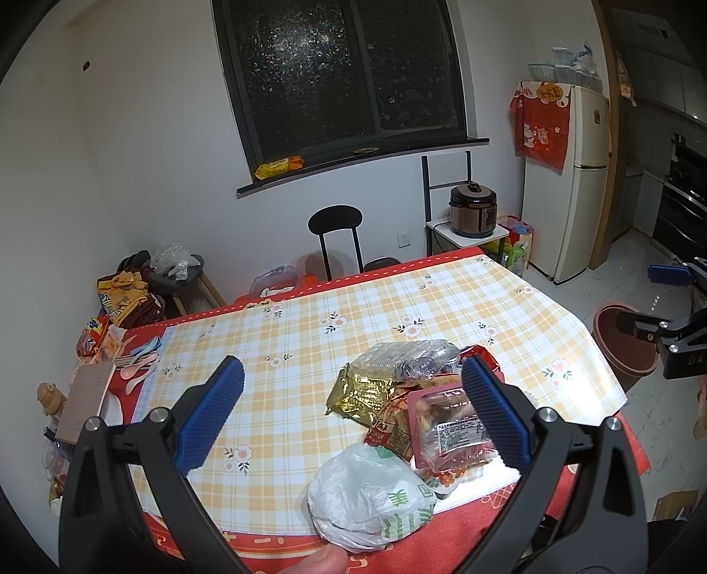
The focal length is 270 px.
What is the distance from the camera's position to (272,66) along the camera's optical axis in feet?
3.397

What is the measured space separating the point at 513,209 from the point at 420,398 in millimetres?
2049

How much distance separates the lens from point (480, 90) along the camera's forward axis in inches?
50.23

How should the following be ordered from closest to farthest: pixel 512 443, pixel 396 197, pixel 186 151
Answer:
pixel 512 443 < pixel 186 151 < pixel 396 197

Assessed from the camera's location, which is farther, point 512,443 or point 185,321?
point 185,321

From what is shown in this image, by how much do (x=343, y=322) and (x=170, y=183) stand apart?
1190 millimetres

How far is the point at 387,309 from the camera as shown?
0.655 metres

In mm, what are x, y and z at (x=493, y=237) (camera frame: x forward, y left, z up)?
(1400, -799, 262)

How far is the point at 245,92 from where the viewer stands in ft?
3.481

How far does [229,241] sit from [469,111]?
170.4cm

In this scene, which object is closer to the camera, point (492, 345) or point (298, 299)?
point (492, 345)

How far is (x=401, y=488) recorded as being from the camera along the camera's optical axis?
0.267m

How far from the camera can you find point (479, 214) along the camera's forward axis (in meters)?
1.302

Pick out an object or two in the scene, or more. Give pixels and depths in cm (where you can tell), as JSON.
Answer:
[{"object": "clear plastic tray", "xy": [407, 360]}, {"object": "checked table", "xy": [309, 327], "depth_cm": 65.1}, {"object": "crumpled white plastic bag", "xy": [367, 499], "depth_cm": 25.4}, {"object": "brown trash bin", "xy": [623, 345]}, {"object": "pink meat tray", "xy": [446, 428], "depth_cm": 27.7}, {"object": "box", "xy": [89, 398]}]

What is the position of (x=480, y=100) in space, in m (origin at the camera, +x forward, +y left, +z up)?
(1.314, -0.814, 1.177)

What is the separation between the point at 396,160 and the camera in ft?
4.645

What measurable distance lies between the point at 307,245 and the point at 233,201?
487 millimetres

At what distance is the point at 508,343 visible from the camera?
494 millimetres
